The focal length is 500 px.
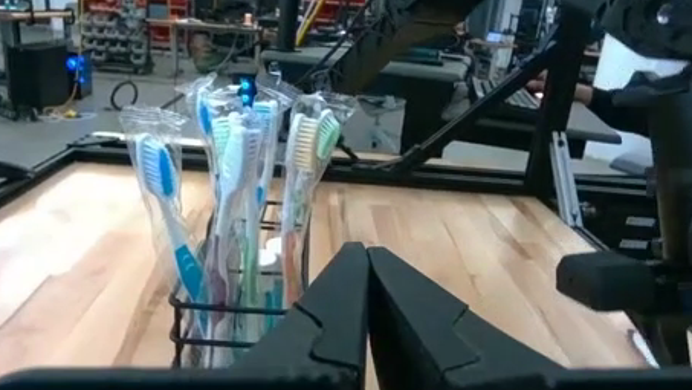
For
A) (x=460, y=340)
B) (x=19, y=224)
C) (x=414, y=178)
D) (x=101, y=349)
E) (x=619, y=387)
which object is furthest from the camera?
(x=414, y=178)

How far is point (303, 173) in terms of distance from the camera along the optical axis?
29.4cm

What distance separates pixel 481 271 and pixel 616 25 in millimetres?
286

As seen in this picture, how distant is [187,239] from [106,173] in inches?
20.98

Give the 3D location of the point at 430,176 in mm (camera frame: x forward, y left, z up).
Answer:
(778, -129, 29)

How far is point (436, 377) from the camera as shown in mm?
63

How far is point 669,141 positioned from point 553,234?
0.343m

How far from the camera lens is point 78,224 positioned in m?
0.560

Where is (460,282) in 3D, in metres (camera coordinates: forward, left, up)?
(0.516, -0.116, -0.089)

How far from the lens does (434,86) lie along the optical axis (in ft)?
3.420

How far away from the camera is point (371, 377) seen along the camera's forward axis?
14.81 inches

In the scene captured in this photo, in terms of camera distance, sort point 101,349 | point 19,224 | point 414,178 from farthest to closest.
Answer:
1. point 414,178
2. point 19,224
3. point 101,349

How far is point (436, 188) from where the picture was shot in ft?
2.548

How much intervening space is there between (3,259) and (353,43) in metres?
0.463

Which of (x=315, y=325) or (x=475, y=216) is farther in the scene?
(x=475, y=216)

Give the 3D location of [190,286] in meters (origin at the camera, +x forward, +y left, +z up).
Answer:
(0.278, 0.089, -0.052)

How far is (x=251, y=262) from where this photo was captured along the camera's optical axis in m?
0.285

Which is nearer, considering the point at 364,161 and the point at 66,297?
the point at 66,297

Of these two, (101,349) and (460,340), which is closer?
(460,340)

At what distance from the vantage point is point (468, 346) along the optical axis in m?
0.065

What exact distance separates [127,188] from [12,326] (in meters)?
0.310

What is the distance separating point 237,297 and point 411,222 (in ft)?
1.277

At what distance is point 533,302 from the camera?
1.617ft
